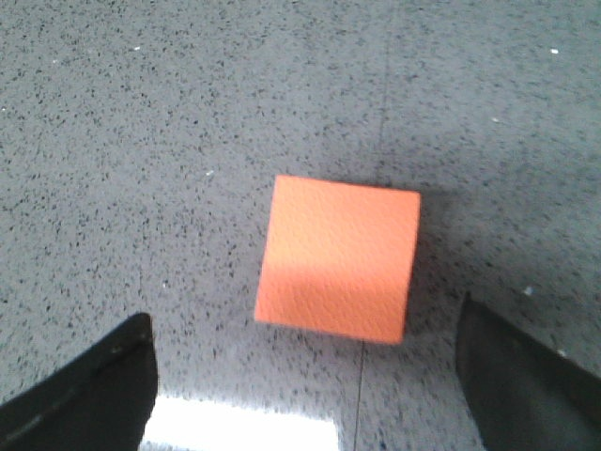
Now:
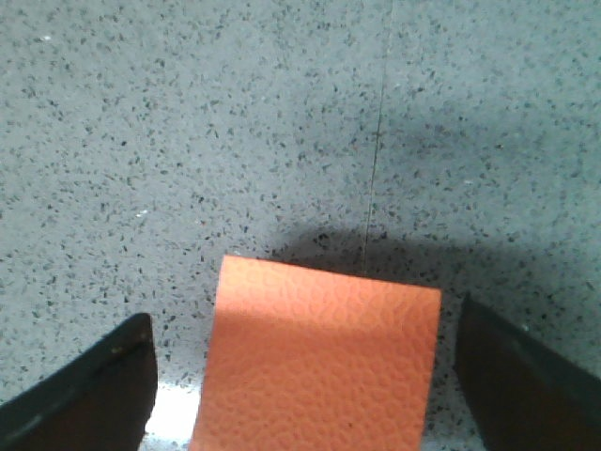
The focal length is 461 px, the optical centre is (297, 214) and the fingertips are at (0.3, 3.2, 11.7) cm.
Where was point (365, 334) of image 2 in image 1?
[370, 222]
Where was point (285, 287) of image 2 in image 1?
[317, 195]
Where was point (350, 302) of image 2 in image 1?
[360, 202]
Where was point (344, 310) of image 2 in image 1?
[356, 207]
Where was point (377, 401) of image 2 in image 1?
[378, 263]
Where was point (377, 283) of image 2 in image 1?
[378, 190]
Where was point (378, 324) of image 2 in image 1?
[379, 215]
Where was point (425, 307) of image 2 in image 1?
[410, 205]
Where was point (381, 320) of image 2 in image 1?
[381, 213]
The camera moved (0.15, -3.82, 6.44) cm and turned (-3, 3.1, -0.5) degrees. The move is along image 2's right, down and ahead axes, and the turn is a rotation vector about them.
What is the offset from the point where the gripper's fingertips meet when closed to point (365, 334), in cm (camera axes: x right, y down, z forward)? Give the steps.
In image 1: (370, 222)
Lens distortion: small
Without the rotation = (370, 222) rotated by (3, -3.1, 0.5) degrees = (345, 198)
Shift in y = 198 − 334 = -136 px
Pixels from centre = 198 − 214 = -16 px
Depth = (focal length × move down − pixels from centre × move ahead) / shift = (461 × (-3.82) − (-16) × 6.44) / (-136) = (-1761.02 − (-103.04)) / (-136) = -1657.98 / (-136) = 12.2 cm
Right of the camera = (x − centre x) × depth / focal length = (365 − 297) × 12.2 / 461 = 1.8 cm
Down from the camera = (y − centre y) × depth / focal length = (334 − 214) × 12.2 / 461 = 3.2 cm
Offset = (right, down, depth) − fingertips = (1.8, 3.2, 12.2) − (0.3, 3.2, 11.7) = (1.5, 0.0, 0.5) cm
Would closing now pinch that exact spot? maybe
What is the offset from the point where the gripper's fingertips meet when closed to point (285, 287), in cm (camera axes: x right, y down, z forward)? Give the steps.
In image 1: (317, 195)
Lens distortion: small
Without the rotation = (317, 195) rotated by (3, -3.1, 0.5) degrees = (292, 171)
Shift in y = 171 − 287 = -116 px
Pixels from centre = 171 − 214 = -43 px
Depth = (focal length × move down − pixels from centre × move ahead) / shift = (461 × (-3.82) − (-43) × 6.44) / (-116) = (-1761.02 − (-276.92)) / (-116) = -1484.1 / (-116) = 12.8 cm
Right of the camera = (x − centre x) × depth / focal length = (285 − 297) × 12.8 / 461 = -0.3 cm
Down from the camera = (y − centre y) × depth / focal length = (287 − 214) × 12.8 / 461 = 2.0 cm
Offset = (right, down, depth) − fingertips = (-0.3, 2.0, 12.8) − (0.3, 3.2, 11.7) = (-0.6, -1.2, 1.1) cm
Would closing now pinch that exact spot? maybe
